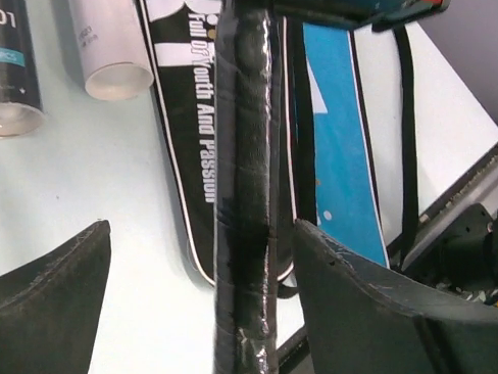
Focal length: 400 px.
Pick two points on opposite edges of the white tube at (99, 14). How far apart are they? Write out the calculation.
Real span ≈ 6.1 cm
Edge pixels: (74, 20), (135, 8)
Span in the image = √((135 − 74)² + (20 − 8)²) = 62 px
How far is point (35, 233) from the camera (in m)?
0.351
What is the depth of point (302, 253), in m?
0.135
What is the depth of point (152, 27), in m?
0.439
